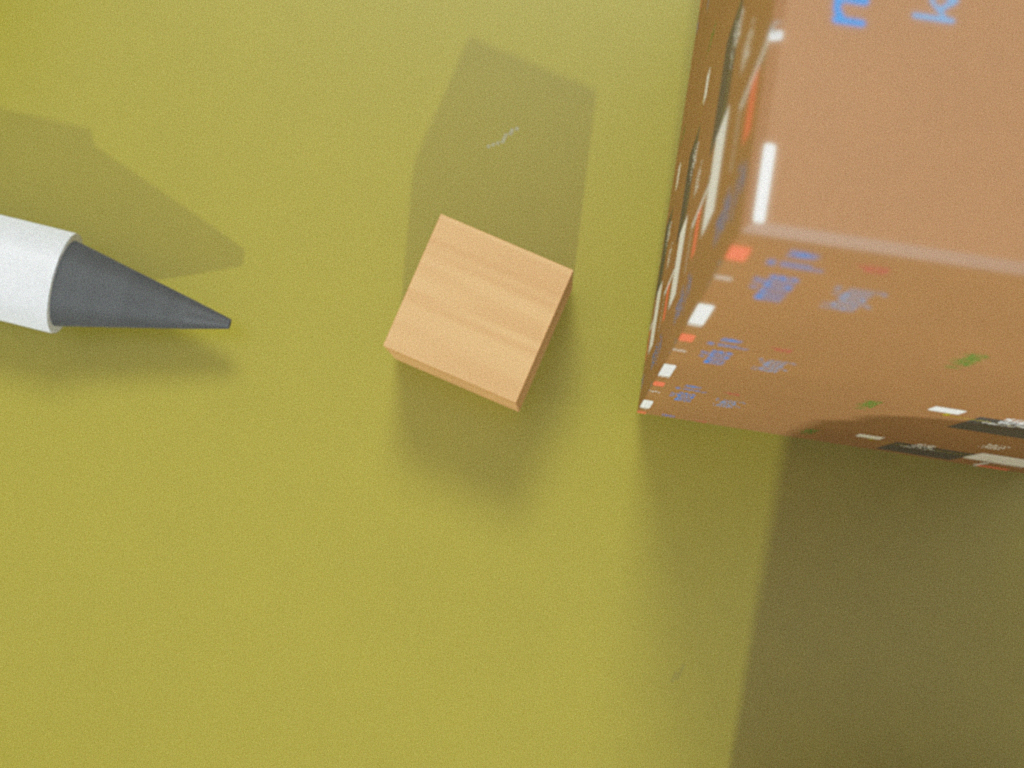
How far into the scene is the cube located at x=479, y=312, counting from the camera?
12.5 inches
How far into the scene is the spot at x=102, y=274, counting from the camera?
12.9 inches
How far into the scene is the spot at x=534, y=339, counting from the camera?
12.4 inches
